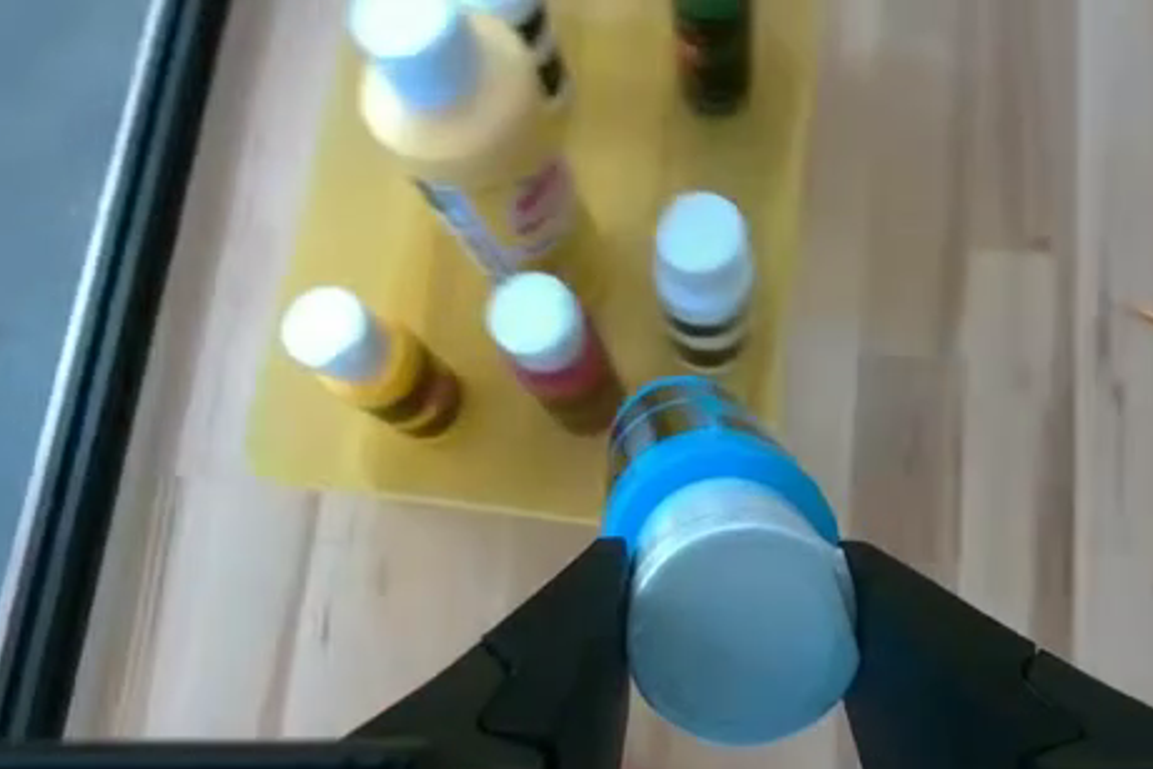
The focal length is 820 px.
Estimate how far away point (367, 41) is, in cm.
19.8
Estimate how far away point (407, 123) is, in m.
0.22
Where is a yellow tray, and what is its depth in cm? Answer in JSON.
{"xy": [647, 154], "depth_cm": 36.7}
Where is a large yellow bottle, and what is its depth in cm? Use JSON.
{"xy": [452, 103], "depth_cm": 21.5}
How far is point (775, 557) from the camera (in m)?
0.09
